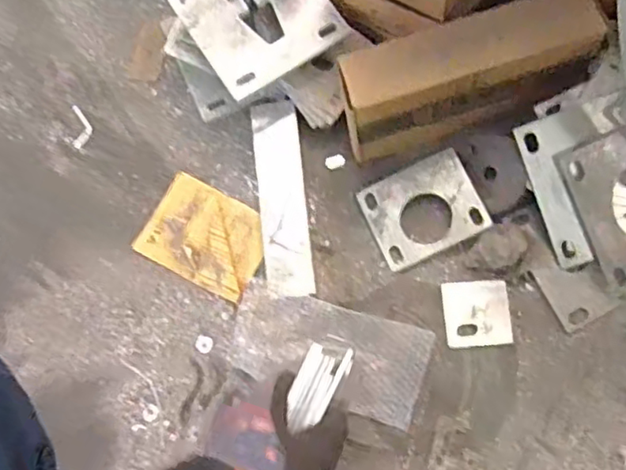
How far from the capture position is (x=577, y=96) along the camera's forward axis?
2.110 feet

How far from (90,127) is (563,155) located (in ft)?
1.78

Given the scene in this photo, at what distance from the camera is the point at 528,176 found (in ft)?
2.13

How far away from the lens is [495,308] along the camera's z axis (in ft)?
2.17

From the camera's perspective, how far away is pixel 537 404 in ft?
2.09

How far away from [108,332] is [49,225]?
0.461 ft

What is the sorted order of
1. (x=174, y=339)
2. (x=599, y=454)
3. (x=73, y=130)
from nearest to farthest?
(x=599, y=454) < (x=174, y=339) < (x=73, y=130)

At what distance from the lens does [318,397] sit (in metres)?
0.45

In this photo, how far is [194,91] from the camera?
756 mm

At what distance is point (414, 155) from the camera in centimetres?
71.0

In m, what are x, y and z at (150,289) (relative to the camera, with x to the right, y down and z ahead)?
(-0.176, 0.059, 0.714)

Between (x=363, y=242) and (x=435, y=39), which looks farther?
(x=363, y=242)

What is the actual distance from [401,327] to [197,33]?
380 millimetres

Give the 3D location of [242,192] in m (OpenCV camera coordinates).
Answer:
(-0.079, -0.048, 0.727)

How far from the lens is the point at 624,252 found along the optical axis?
0.64 metres

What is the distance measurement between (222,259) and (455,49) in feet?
1.10

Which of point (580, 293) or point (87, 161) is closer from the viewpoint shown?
point (580, 293)

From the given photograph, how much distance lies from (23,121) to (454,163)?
510 mm

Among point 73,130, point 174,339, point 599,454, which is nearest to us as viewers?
point 599,454

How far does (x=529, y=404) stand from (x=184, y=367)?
36.5 centimetres

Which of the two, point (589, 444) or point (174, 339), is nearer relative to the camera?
point (589, 444)

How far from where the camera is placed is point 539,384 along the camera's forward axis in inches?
25.31

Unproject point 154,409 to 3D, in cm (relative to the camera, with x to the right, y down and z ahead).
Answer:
(-16.3, 18.2, 68.2)
